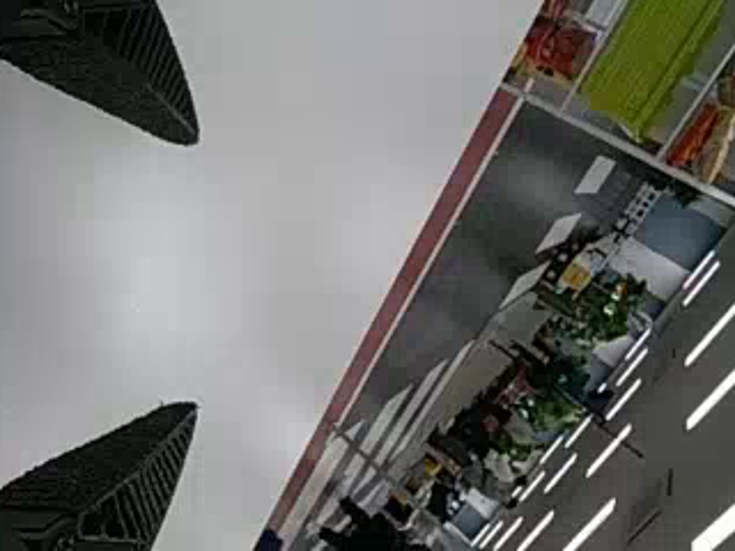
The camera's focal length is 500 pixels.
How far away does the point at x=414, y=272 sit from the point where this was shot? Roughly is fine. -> Around 3.3 m.
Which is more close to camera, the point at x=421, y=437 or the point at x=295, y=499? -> Pretty sure it's the point at x=295, y=499.
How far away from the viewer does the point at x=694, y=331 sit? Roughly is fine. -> It's 8.1 m away.
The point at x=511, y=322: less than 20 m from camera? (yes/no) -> Yes
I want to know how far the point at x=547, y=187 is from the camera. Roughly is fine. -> Its depth is about 4.7 m.
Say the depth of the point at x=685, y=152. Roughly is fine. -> Looks like 1.2 m.
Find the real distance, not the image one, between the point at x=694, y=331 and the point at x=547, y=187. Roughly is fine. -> It's about 5.5 m.
